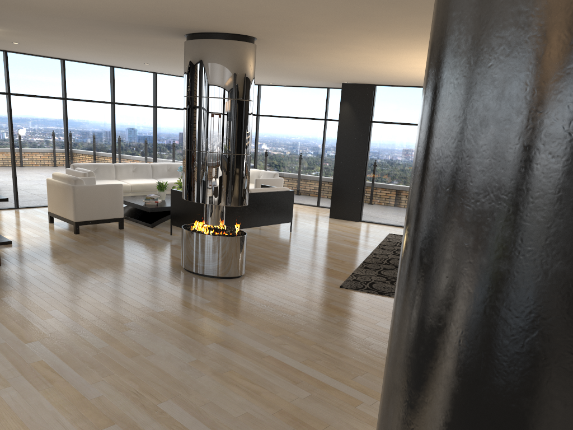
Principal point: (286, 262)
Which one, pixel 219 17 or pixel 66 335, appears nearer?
pixel 66 335

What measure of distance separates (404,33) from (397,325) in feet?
13.9

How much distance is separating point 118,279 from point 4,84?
532 cm

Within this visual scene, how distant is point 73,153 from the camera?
9.74m

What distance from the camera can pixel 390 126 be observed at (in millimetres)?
9804

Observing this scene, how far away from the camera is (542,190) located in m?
0.85

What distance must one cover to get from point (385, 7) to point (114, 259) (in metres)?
4.47

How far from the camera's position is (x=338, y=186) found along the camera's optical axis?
10345 millimetres

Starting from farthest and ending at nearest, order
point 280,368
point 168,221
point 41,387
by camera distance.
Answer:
point 168,221 > point 280,368 > point 41,387

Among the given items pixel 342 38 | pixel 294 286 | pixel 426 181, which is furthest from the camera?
pixel 294 286

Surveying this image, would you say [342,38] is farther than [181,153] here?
No

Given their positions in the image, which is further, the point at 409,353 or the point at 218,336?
the point at 218,336

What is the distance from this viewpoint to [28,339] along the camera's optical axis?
160 inches

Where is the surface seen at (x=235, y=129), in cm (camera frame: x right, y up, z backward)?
(-57, 148, -550)

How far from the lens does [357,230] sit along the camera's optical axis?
9485mm

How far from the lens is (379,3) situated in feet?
11.7

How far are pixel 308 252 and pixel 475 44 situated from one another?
21.8 feet

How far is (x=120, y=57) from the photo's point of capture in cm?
833

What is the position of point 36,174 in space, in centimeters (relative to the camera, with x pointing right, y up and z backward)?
(-472, 166, -934)

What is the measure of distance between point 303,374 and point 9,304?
2980mm

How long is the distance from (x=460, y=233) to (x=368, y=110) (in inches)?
370

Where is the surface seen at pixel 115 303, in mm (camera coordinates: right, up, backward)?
(-1717, -415, -4961)

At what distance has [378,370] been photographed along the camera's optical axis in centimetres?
397
